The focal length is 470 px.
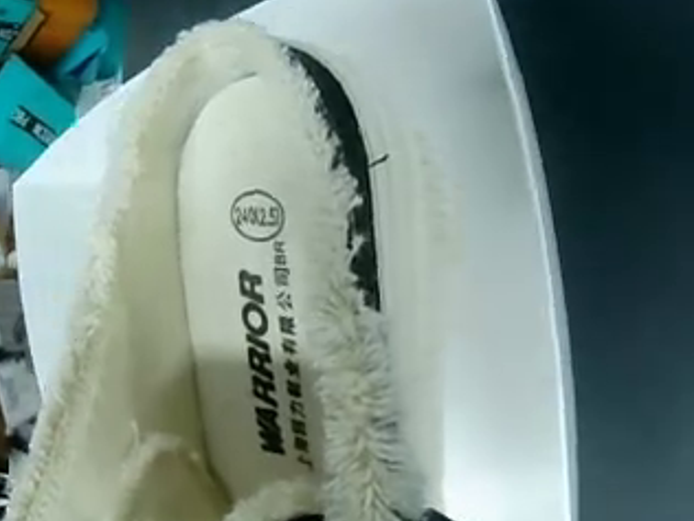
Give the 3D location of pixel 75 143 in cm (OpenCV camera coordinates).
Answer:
(-15.2, -7.2, 22.3)

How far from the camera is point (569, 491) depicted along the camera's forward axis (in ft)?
0.779

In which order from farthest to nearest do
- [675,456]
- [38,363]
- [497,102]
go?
[38,363], [675,456], [497,102]

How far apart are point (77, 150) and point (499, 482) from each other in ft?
1.074

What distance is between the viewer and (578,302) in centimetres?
23.7

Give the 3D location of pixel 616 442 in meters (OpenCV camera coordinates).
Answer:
(0.159, 0.104, 0.226)

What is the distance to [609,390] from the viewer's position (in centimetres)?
22.8

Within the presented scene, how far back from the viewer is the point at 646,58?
21.3 cm

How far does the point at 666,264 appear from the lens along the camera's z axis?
0.702 ft

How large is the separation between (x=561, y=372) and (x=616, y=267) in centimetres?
6.9

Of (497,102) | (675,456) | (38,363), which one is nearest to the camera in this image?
(497,102)

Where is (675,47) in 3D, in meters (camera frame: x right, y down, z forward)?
(0.183, -0.139, 0.204)

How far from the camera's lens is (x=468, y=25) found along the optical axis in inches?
4.86

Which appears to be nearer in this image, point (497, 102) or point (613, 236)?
point (497, 102)

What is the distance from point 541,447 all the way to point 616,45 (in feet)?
0.822

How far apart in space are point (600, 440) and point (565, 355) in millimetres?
59

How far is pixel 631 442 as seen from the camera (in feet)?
0.727

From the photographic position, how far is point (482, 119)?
4.88 inches

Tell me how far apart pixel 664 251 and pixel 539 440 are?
0.136 m

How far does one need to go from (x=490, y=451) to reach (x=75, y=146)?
0.307 metres

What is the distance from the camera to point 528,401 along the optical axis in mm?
247
